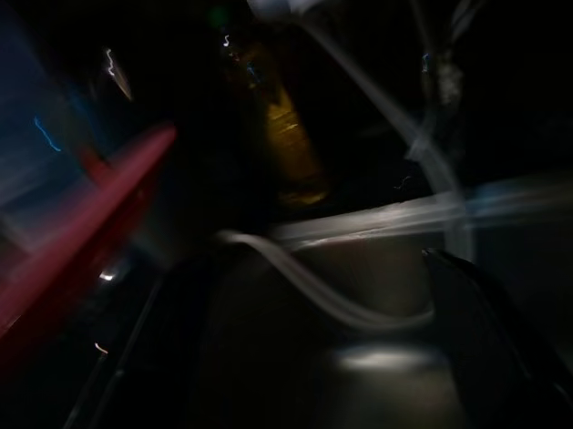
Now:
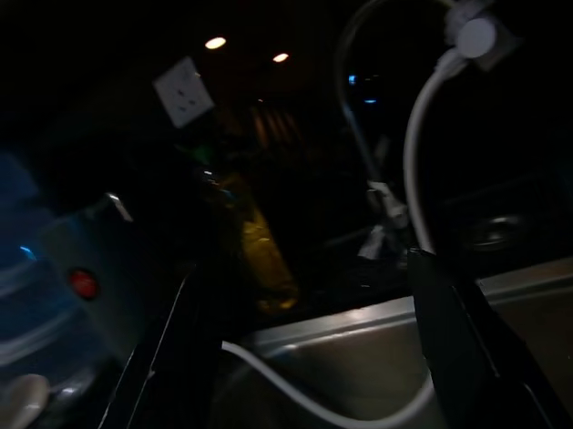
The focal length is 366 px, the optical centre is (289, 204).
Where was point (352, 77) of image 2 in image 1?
out of view
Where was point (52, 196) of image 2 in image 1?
[60, 67]
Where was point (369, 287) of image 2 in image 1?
[404, 187]
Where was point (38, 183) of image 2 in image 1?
[43, 51]
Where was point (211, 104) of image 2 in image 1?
out of view
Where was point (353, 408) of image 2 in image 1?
[372, 306]
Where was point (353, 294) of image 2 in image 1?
[384, 193]
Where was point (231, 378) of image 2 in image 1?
[250, 268]
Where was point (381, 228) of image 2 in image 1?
[429, 118]
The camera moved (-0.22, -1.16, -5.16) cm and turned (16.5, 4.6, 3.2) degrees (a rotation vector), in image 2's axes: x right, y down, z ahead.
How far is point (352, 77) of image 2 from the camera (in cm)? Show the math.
Same point in image 1: out of view, so can't triangulate
Depth by eye ≈ 42.3 cm
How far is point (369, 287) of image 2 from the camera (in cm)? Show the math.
Same point in image 1: (404, 187)
Lens distortion: small
Corrected for the turn = (404, 187) rotated by (-16.5, -4.6, -3.2) degrees = (377, 288)
Shift in x = 377 − 369 = 8 px, too small to triangulate
Depth by eye ≈ 47.3 cm
